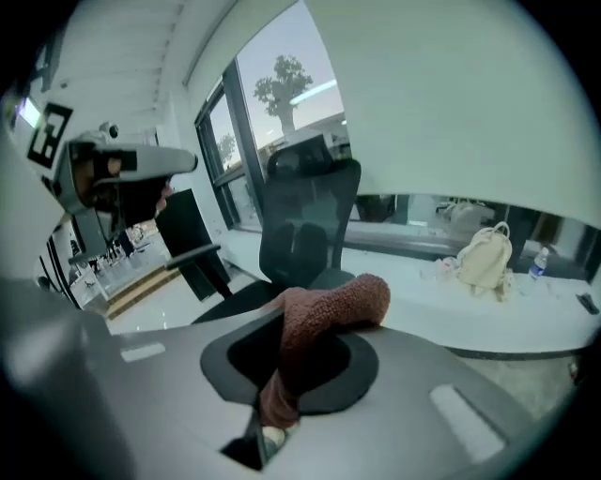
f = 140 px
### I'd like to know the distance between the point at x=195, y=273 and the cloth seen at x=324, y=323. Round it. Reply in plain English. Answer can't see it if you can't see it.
I get 153 centimetres.

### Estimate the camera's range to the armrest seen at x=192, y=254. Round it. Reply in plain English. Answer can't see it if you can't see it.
It's 50 centimetres away.

